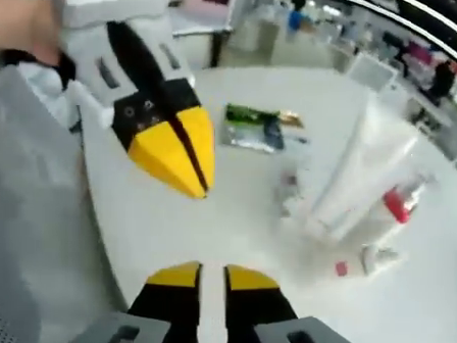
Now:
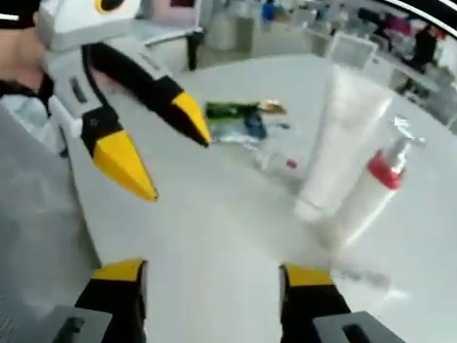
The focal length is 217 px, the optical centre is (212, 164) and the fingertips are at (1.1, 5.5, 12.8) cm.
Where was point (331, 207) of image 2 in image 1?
[341, 232]
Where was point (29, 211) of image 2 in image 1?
[34, 187]
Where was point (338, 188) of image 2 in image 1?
[350, 214]
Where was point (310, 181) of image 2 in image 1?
[324, 203]
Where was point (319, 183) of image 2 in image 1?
[333, 206]
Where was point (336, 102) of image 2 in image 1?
[362, 135]
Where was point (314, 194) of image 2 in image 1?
[327, 216]
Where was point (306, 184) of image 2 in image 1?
[320, 205]
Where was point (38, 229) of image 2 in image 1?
[42, 206]
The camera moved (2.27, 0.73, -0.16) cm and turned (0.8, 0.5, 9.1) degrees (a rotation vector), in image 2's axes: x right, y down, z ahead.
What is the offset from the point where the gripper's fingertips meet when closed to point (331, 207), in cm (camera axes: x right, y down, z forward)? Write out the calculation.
In image 1: (341, 232)
Lens distortion: too large to triangulate
Estimated depth ≈ 22.5 cm
Right of the camera ≈ 14.0 cm
Down from the camera ≈ 5.1 cm
From the fingertips = (right, down, depth) - fingertips = (14.0, 5.1, 22.5) - (1.1, 5.5, 12.8) = (12.9, -0.4, 9.7) cm
Between the fingers? no
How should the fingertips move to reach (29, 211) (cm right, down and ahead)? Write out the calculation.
In image 1: (34, 187)
Lens distortion: too large to triangulate
Estimated depth ≈ 19.7 cm
Right of the camera ≈ -23.3 cm
Down from the camera ≈ 6.0 cm
From the fingertips = (right, down, depth) - fingertips = (-23.3, 6.0, 19.7) - (1.1, 5.5, 12.8) = (-24.4, 0.5, 6.9) cm
Between the fingers? no
